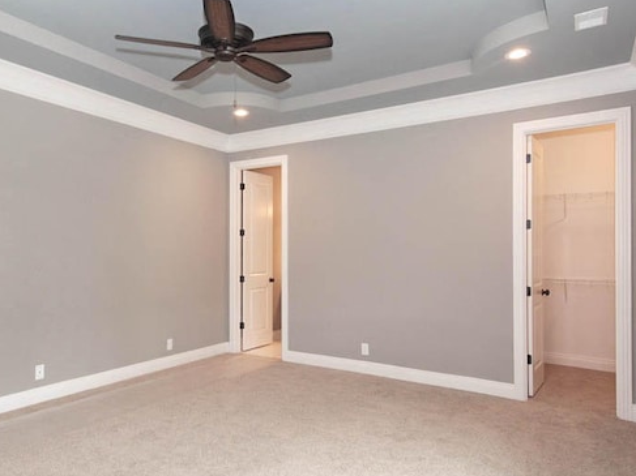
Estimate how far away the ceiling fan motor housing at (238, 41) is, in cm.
262.9
